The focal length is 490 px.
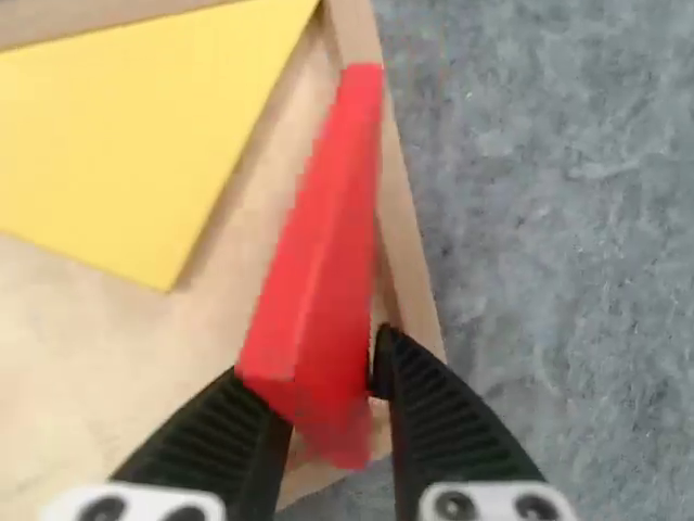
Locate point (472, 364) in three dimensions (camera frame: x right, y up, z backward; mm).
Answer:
(42, -35, -157)

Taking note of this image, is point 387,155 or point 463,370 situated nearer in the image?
point 387,155

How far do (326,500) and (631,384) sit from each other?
125 mm

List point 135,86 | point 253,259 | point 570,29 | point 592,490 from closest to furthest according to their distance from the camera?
point 135,86
point 253,259
point 570,29
point 592,490

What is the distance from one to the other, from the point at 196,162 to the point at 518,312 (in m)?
0.11

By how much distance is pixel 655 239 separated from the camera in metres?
0.18

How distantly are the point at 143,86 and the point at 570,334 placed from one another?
152 mm

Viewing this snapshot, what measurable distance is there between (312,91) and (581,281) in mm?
112

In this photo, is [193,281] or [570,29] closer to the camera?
[193,281]

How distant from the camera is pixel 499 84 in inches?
5.52

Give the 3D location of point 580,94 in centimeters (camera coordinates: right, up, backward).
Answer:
(7.4, 4.9, -15.2)

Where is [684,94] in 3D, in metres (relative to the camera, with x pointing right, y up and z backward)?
(0.118, 0.055, -0.170)

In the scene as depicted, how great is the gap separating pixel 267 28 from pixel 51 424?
0.10m

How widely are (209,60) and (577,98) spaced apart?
0.365ft

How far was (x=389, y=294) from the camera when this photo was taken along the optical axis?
137 millimetres

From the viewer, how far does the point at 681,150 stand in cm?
17.4

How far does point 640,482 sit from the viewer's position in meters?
0.20

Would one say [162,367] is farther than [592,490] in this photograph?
No

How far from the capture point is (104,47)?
0.10 meters

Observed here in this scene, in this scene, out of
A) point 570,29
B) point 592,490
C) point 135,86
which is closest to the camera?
point 135,86

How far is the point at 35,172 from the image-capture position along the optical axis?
9.6cm

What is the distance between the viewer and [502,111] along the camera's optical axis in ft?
0.47

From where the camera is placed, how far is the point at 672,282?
7.35 inches
